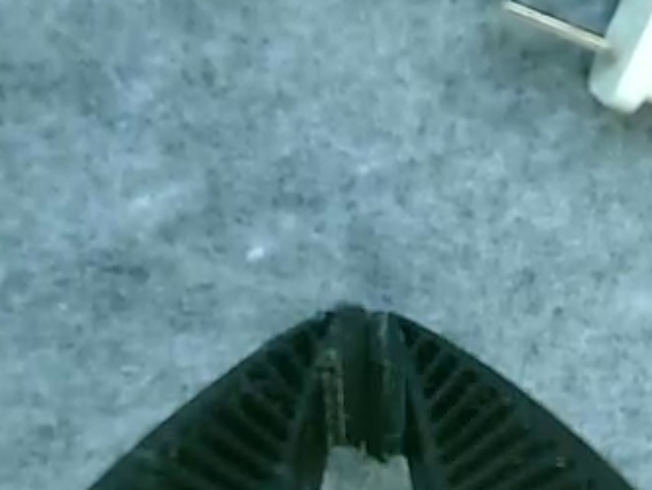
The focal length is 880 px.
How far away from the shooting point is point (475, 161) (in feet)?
0.37

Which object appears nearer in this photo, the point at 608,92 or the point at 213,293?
the point at 608,92

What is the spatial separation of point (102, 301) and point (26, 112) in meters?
0.03

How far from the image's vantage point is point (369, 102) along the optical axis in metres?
0.11

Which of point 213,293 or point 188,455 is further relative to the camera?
point 213,293

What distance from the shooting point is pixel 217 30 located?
0.361 ft

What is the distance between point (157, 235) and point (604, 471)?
6.4 cm

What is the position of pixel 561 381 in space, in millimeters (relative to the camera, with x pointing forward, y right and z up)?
(122, 33, -19)

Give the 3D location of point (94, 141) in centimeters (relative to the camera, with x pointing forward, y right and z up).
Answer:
(11.7, -2.9, 1.3)

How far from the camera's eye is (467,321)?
4.74 inches

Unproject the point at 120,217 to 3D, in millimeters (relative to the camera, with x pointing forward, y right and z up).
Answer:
(120, -27, 4)

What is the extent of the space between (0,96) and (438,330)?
0.06 m

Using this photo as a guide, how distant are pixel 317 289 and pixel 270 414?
0.02 metres

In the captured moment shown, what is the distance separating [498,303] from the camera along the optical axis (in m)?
0.12

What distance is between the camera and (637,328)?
119 mm

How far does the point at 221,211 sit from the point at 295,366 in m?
0.02

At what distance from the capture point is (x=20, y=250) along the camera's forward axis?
4.84 inches

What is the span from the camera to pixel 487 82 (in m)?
0.11

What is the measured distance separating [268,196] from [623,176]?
0.05m

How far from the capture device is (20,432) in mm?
133
